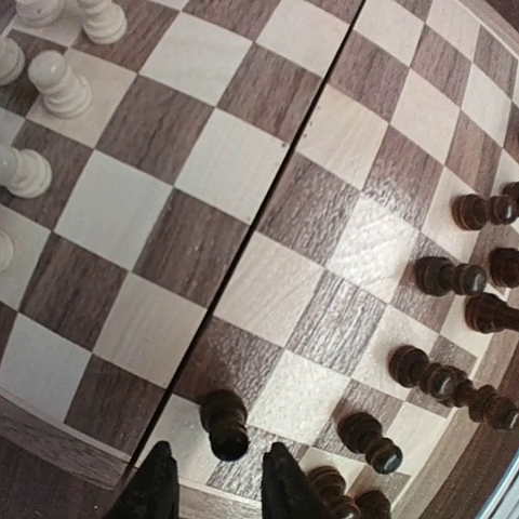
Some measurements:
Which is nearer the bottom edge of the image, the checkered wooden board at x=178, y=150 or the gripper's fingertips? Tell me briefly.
The gripper's fingertips are closer to the bottom edge than the checkered wooden board at x=178, y=150.
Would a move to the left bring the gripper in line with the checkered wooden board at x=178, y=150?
Yes.
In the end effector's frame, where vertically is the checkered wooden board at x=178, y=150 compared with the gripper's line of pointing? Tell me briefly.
About 0.075 metres up.
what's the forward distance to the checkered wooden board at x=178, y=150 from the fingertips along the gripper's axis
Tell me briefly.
Around 0.056 metres forward.
